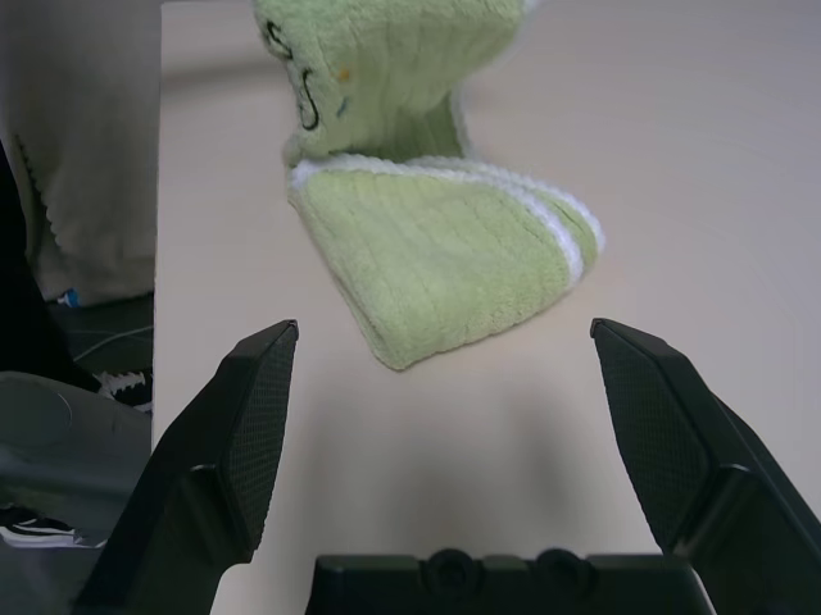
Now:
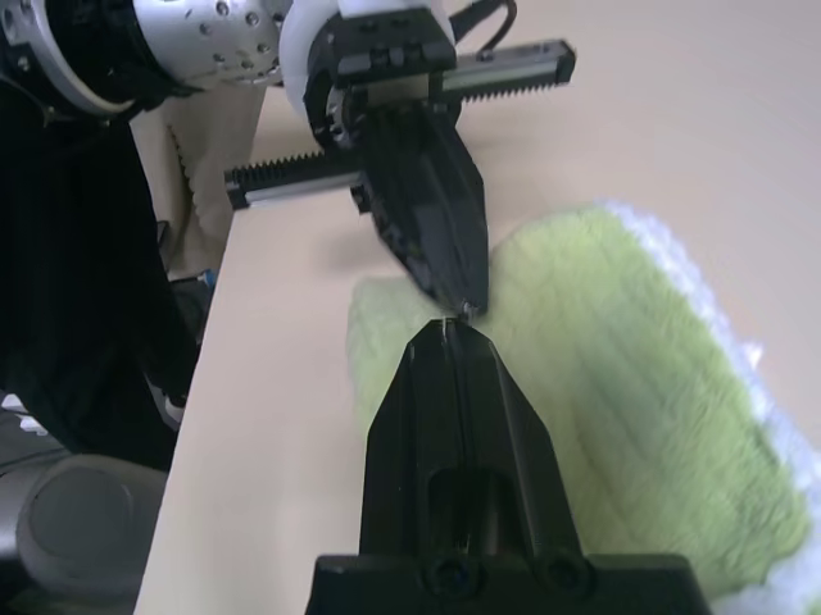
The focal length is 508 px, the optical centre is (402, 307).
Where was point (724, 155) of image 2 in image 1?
[528, 93]
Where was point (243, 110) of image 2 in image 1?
[102, 119]
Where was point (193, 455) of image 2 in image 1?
[186, 280]
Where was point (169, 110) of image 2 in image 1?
[13, 120]
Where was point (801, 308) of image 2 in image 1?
[576, 166]
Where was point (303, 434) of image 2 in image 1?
[270, 260]
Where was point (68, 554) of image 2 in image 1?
[37, 443]
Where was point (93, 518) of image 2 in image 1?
[54, 415]
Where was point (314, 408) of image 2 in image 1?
[274, 245]
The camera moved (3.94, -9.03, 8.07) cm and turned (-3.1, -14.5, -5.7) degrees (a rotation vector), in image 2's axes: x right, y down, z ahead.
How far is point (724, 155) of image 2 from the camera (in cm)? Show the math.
Same point in image 1: (528, 93)
Lens distortion: small
With the camera's turn undone = (528, 93) rotated by (3.1, 14.5, 5.7) degrees = (709, 56)
Disparity in y = 56 - 155 = -99 px
Pixels from centre = 56 - 307 = -251 px
Depth = (focal length * move down - pixels from centre * move ahead) / disparity = (508 * (-9.03) - (-251) * 8.07) / (-99) = (-4587.24 - (-2025.57)) / (-99) = -2561.67 / (-99) = 25.9 cm
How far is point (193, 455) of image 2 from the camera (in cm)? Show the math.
Same point in image 1: (186, 280)
Lens distortion: small
With the camera's turn undone = (186, 280) rotated by (3.1, 14.5, 5.7) degrees = (330, 241)
Disparity in y = 241 - 455 = -214 px
Pixels from centre = 241 - 307 = -66 px
Depth = (focal length * move down - pixels from centre * move ahead) / disparity = (508 * (-9.03) - (-66) * 8.07) / (-214) = (-4587.24 - (-532.62)) / (-214) = -4054.62 / (-214) = 18.9 cm
